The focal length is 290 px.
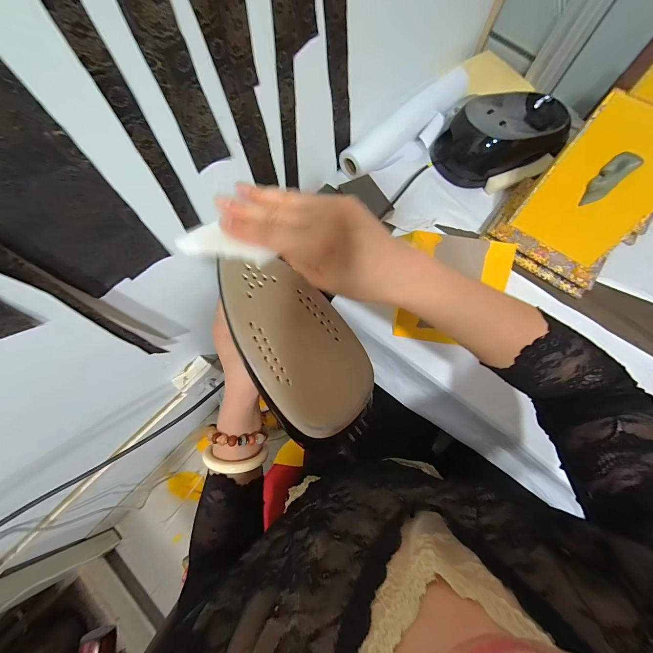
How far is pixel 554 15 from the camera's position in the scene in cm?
60.1

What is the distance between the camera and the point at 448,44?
2.631ft

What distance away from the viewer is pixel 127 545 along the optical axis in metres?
0.990

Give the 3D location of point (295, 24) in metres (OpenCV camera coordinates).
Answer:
(-0.037, -0.365, 0.354)

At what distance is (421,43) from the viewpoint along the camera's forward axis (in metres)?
0.834

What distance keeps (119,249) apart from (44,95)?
17.0 centimetres

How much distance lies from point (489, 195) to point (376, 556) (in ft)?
2.125

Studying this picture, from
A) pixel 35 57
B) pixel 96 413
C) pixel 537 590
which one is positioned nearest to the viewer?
pixel 537 590

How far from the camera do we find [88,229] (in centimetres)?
33.0

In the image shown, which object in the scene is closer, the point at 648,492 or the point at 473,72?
the point at 648,492

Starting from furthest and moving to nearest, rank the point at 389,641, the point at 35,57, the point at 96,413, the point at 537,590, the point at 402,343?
the point at 96,413, the point at 402,343, the point at 35,57, the point at 537,590, the point at 389,641

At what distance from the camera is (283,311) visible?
281 millimetres

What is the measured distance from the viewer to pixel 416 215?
57.9cm

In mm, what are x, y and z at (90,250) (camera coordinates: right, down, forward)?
(-280, -90, 348)

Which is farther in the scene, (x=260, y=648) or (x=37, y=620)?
(x=37, y=620)

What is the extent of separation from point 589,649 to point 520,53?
1008mm

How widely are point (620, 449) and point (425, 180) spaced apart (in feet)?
1.743

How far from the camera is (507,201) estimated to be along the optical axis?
579 mm

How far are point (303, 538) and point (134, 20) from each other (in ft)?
1.530

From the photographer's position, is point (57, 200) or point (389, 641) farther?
point (57, 200)

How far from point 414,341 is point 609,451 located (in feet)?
0.884

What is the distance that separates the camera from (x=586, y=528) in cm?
23.2

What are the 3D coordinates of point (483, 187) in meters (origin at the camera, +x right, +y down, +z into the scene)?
(0.320, -0.282, 0.597)
